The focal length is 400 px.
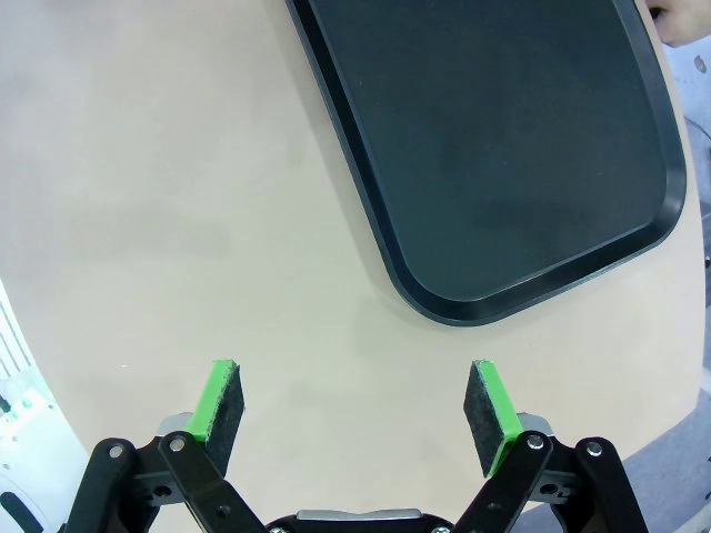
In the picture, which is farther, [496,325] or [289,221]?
[496,325]

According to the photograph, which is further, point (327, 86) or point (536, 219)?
point (536, 219)

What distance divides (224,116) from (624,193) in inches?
11.48

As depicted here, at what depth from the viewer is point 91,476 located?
0.238 ft

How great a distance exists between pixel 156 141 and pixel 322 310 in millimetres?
159

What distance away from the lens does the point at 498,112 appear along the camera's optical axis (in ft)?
0.78

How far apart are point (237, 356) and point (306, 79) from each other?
0.19 metres

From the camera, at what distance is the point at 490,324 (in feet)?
0.90

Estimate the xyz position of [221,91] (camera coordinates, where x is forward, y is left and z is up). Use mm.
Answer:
(227, 86, 118)

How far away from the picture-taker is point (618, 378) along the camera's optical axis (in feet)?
0.97

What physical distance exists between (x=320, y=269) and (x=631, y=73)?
28.6 centimetres

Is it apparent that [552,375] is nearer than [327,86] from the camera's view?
No

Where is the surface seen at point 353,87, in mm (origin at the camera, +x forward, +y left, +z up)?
(229, 2, 117)

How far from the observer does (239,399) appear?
0.13 metres

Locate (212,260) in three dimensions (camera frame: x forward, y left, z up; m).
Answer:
(0.251, 0.094, 0.011)

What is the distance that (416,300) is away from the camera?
0.25 metres

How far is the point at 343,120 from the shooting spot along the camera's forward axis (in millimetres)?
229

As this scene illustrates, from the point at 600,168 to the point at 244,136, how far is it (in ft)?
0.82

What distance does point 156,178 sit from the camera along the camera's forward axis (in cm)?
23.7

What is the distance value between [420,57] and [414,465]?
0.30 metres

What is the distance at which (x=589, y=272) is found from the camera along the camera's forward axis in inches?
10.00
